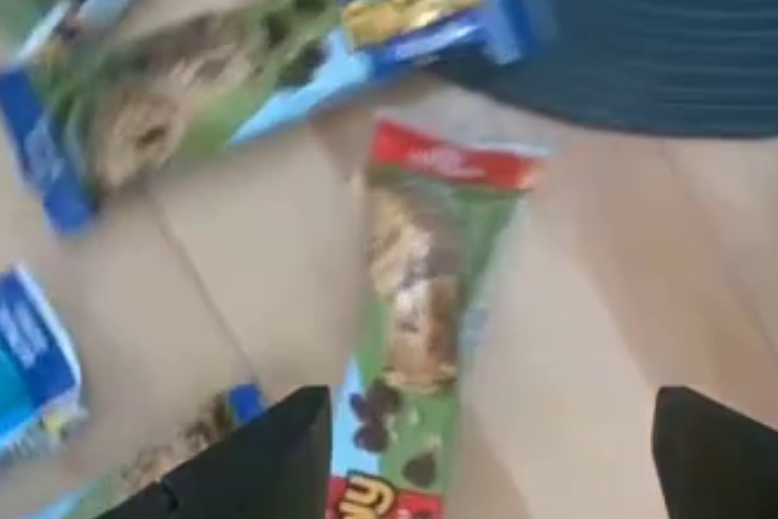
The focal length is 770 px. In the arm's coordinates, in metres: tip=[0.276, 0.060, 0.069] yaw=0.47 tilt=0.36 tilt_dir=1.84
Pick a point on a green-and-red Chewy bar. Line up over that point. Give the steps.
Green-and-red Chewy bar: at (397, 399)
Spot straight below the gripper: (444, 362)
Gap right in the image ≈ -0.011 m
Gap up in the image ≈ -0.008 m
Image right, in the arm's axes = (cos(yaw), sin(yaw)) = (cos(0.47), sin(0.47)) = (0.892, 0.453)
Image up, in the arm's axes = (-sin(yaw), cos(yaw)) = (-0.453, 0.892)
Move = gap right × image right + gap up × image up = -0.011 × (0.892, 0.453) + (-0.008) × (-0.453, 0.892) = (-0.006, -0.012) m
New position = tip + move = (0.276, 0.060) + (-0.006, -0.012) = (0.270, 0.048) m
Length of the move = √((-0.006)² + (-0.012)²) = 0.013 m
Lined up before the move (within 0.02 m)? 0.013 < 0.02, so yes
